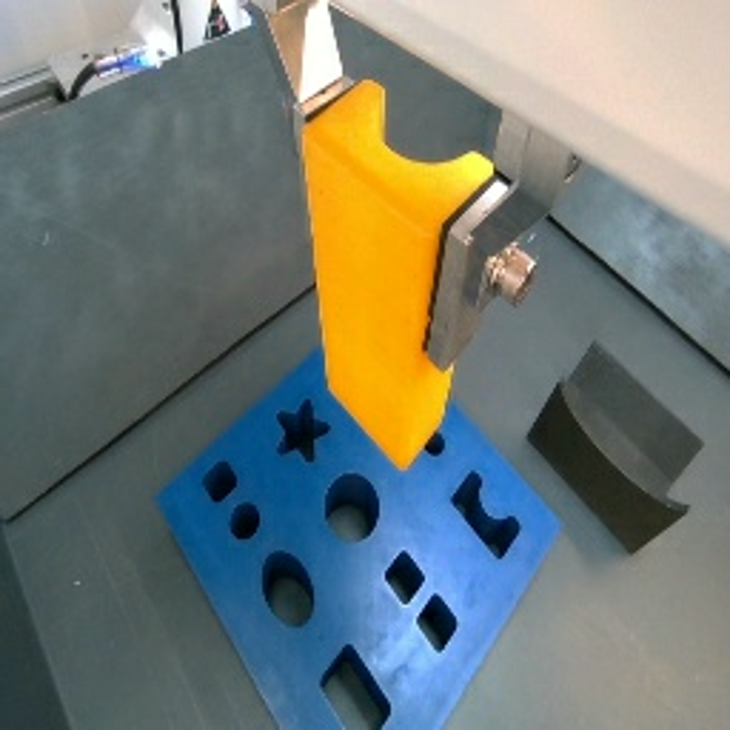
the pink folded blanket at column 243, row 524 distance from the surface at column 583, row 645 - not in the image
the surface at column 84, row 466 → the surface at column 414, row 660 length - 312 millimeters
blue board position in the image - column 297, row 585
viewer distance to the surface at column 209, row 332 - 446 millimeters
